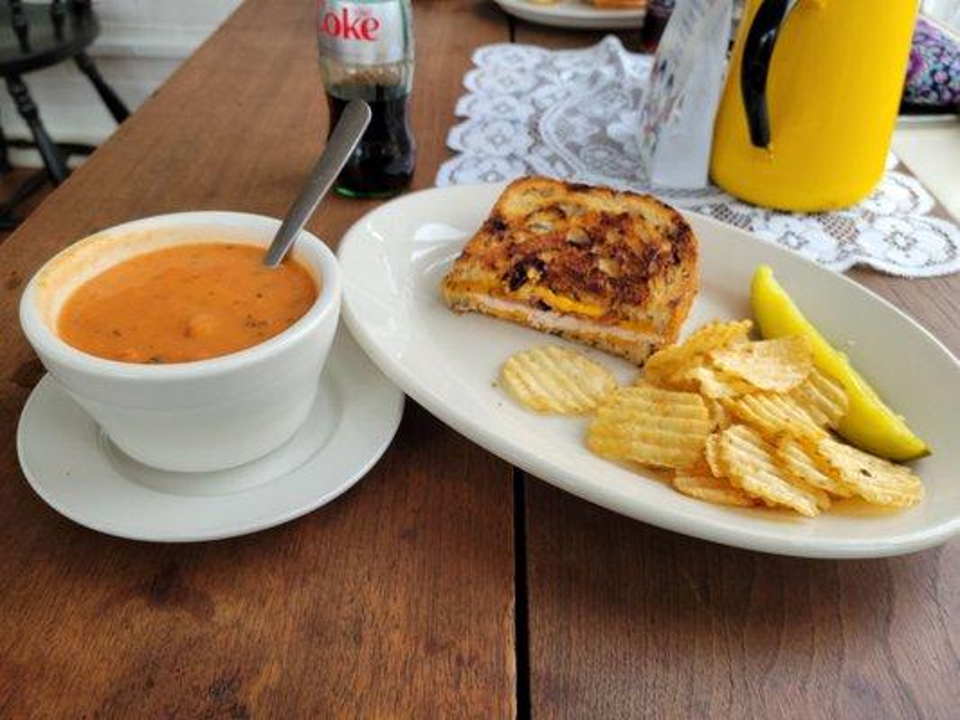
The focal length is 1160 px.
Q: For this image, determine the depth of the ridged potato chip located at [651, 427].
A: 44.7 cm
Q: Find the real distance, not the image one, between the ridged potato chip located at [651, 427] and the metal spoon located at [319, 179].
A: 17.6 cm
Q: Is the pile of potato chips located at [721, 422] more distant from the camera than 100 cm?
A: no
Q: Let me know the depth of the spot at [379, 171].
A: 66.0 cm
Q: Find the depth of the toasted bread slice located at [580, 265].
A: 54.8 cm
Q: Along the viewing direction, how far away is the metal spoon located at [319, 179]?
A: 49.3 cm
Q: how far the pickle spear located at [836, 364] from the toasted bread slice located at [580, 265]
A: 12.8 cm
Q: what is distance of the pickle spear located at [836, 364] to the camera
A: 48.6 cm
